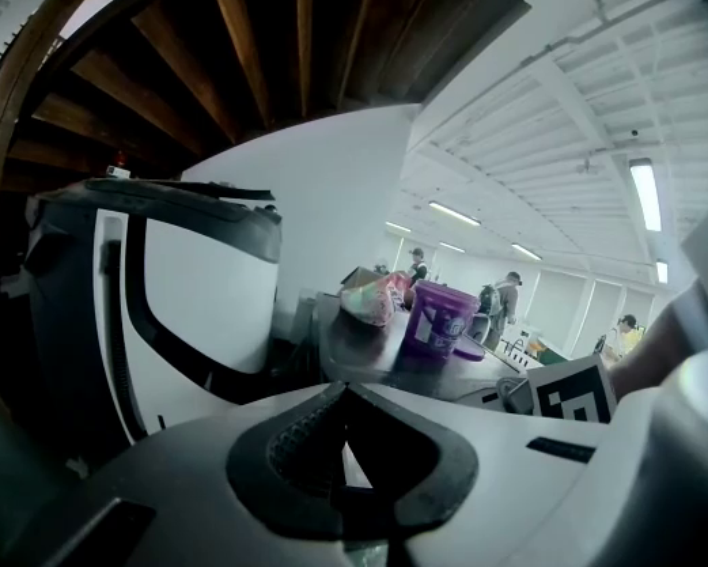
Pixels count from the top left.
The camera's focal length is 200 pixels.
How far back from the lens is the spot at (462, 295)?
The z-distance from the camera to the spot at (462, 295) is 1.5 ft.
Say the depth of the spot at (518, 205).
From the viewpoint of this photo, the spot at (518, 205) is 9.1 ft away.
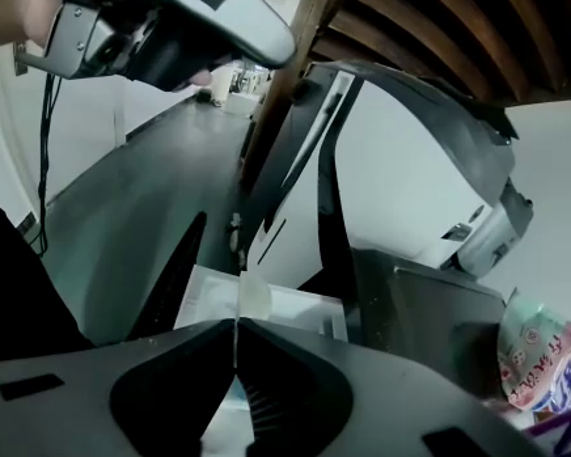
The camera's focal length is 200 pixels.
How far back from the lens is the spot at (411, 223)?
The z-distance from the camera to the spot at (411, 223) is 1.3 ft.
Say the depth of the spot at (330, 70).
From the viewpoint of this photo, the spot at (330, 70) is 1.6 ft away.
